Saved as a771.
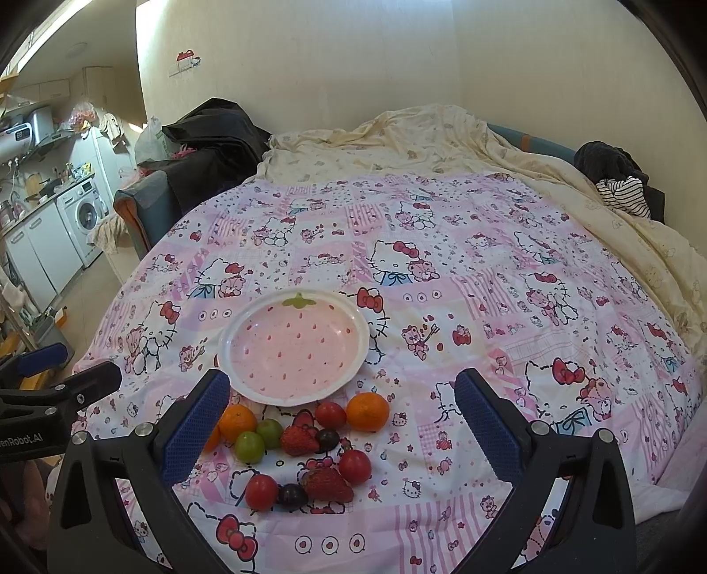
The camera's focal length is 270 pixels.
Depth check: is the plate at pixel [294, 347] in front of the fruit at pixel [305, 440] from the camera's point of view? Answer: nope
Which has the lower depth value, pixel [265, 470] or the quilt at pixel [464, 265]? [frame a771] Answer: Pixel [265, 470].
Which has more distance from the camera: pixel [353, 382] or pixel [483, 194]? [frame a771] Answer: That's pixel [483, 194].
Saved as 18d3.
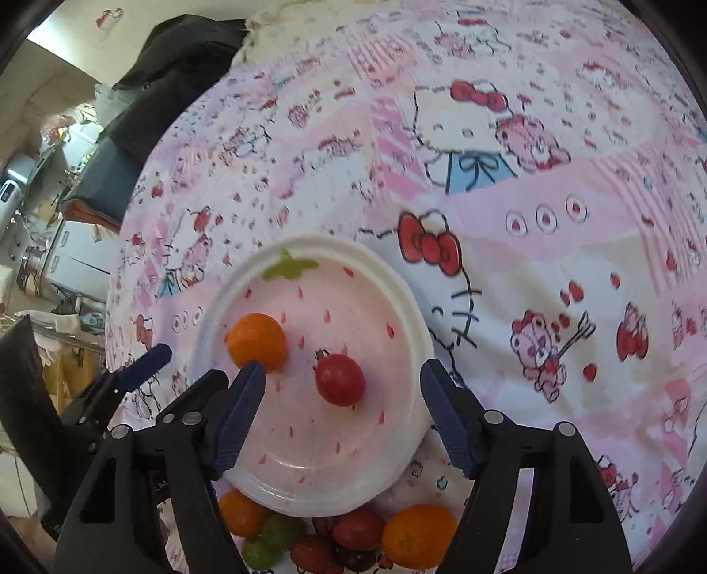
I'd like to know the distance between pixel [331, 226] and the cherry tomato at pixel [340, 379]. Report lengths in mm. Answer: Just about 108 millimeters.
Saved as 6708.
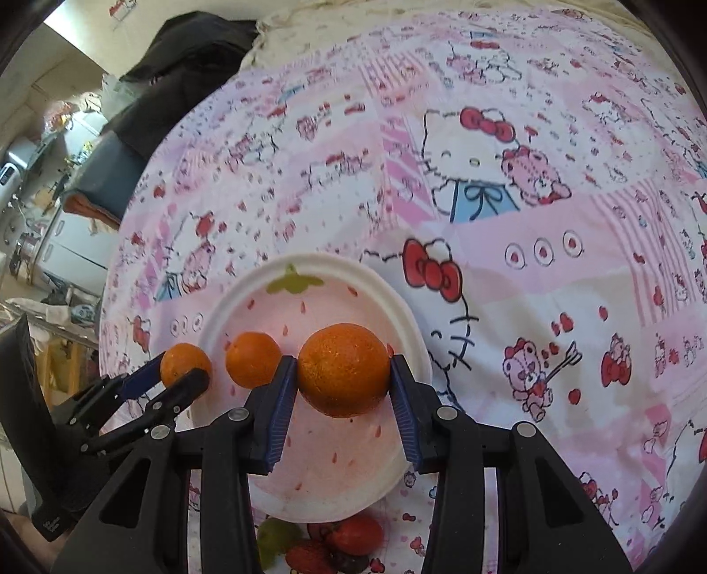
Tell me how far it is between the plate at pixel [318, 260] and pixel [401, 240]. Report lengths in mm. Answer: 63 millimeters
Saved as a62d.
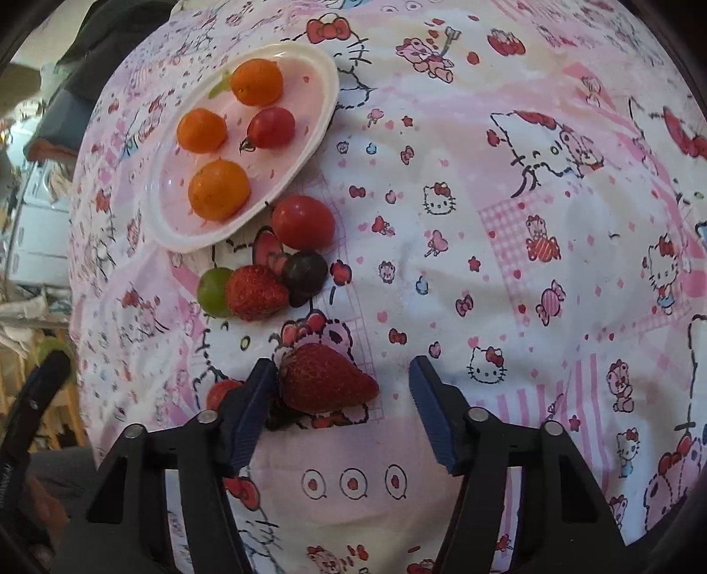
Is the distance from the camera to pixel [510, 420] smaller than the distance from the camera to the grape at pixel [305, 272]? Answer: yep
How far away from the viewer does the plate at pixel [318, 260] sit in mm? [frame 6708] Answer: I'd estimate 200 millimeters.
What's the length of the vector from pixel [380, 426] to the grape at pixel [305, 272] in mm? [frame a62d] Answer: It comes to 83 millimeters.
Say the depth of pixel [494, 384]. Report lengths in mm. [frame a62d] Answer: Estimated at 96 millimeters.
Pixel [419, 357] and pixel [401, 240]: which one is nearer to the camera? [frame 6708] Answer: Pixel [419, 357] is in front.
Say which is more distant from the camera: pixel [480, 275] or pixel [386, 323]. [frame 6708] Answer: Pixel [386, 323], it's more distant.
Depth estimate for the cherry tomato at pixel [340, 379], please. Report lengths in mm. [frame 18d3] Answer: Around 151 millimeters.
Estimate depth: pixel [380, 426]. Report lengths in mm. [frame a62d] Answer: Roughly 114 millimeters from the viewpoint.
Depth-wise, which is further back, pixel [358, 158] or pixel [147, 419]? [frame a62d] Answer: I think pixel [147, 419].
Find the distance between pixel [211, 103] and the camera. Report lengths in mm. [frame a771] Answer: It's about 1100 millimeters away.
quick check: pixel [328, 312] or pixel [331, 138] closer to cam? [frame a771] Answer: The nearer one is pixel [328, 312].
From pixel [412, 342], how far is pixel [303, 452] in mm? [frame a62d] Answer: Close to 82 millimeters.
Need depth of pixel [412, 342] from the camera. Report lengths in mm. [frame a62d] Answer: That's 118 millimeters.
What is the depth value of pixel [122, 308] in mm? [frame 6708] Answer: Pixel [122, 308] sits about 294 millimeters away.
